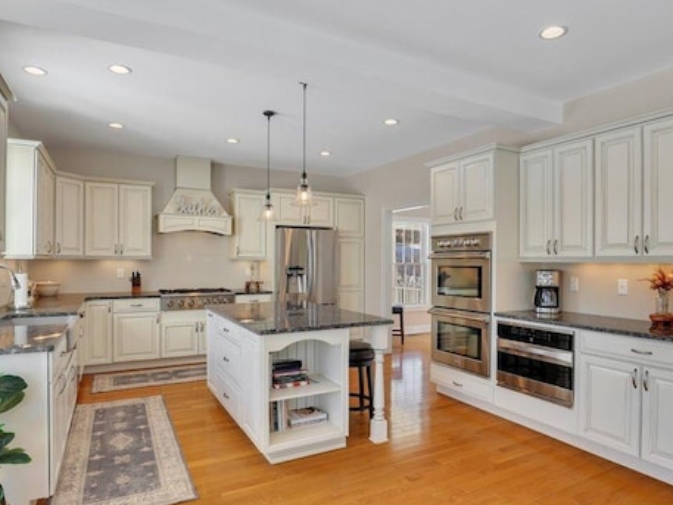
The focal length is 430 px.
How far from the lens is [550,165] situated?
11.7ft

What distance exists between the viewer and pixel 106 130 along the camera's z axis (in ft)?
15.5

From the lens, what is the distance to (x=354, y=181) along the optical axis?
7.06 meters

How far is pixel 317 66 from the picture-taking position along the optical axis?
2.75m

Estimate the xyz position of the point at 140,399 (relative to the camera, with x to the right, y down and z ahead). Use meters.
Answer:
(-1.88, 1.42, 4.14)

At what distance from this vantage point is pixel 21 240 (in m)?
3.84

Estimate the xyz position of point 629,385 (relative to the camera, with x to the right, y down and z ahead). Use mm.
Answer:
(1868, 847, 2694)

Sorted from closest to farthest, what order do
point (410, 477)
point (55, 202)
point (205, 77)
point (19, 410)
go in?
1. point (19, 410)
2. point (410, 477)
3. point (205, 77)
4. point (55, 202)

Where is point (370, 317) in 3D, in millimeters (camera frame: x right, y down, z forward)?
(256, 492, 3241)

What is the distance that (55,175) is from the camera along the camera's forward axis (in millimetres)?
4842

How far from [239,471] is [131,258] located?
363 cm

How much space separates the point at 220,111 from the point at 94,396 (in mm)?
3018

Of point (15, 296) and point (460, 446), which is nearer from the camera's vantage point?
point (460, 446)

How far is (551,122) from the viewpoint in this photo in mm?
3722

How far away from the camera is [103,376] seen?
16.3 ft

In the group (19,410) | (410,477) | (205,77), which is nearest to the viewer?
(19,410)

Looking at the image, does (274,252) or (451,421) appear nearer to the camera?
(451,421)

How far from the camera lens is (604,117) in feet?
11.3

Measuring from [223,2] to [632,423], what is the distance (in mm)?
3485

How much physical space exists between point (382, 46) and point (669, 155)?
1997 millimetres

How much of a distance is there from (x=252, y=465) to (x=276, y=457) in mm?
160

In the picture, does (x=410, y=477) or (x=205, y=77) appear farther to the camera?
(x=205, y=77)

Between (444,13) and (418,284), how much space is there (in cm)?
627
